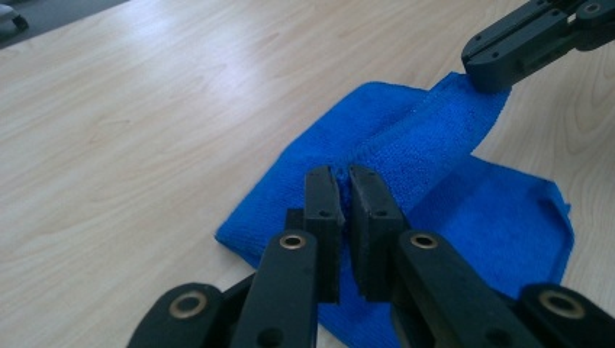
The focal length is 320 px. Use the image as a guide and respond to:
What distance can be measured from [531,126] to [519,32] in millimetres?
132

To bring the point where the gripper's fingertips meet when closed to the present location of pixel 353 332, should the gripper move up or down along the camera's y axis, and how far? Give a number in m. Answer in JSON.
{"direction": "down", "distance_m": 0.068}

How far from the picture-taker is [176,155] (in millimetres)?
225

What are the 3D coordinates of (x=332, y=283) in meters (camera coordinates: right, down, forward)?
(0.006, 0.028, 0.079)

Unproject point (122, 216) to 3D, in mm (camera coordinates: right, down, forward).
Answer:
(-116, 27, 196)

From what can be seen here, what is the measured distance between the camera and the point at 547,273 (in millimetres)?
169

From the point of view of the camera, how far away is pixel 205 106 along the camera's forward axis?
25.7 cm

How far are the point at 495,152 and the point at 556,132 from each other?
59 millimetres

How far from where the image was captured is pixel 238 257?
18.0cm

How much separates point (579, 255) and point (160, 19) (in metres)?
0.420

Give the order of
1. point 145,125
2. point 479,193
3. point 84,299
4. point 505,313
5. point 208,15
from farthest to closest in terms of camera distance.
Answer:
1. point 208,15
2. point 145,125
3. point 479,193
4. point 84,299
5. point 505,313

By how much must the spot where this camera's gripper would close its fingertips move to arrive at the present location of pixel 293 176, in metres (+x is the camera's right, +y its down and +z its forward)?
(-0.018, -0.006, 0.081)

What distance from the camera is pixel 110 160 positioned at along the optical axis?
0.223 meters

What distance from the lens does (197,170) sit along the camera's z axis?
0.713 ft

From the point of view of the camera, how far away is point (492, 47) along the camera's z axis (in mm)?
148

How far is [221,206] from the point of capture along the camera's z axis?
0.200 m

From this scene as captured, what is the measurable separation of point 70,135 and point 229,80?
0.130m

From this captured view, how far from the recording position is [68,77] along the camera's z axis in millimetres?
281

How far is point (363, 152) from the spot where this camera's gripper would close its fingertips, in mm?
20

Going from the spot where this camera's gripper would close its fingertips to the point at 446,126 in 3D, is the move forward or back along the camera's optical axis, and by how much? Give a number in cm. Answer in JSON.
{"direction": "forward", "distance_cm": 3.3}

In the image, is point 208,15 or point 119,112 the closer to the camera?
point 119,112

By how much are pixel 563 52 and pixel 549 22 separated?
0.61 inches

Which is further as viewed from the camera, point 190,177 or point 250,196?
point 190,177

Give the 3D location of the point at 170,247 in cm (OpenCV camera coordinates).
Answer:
(-8.0, 4.3, 18.3)

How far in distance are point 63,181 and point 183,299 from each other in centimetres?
21.2

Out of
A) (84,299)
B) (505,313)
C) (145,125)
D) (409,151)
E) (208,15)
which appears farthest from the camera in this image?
(208,15)

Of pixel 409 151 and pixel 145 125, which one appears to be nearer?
pixel 409 151
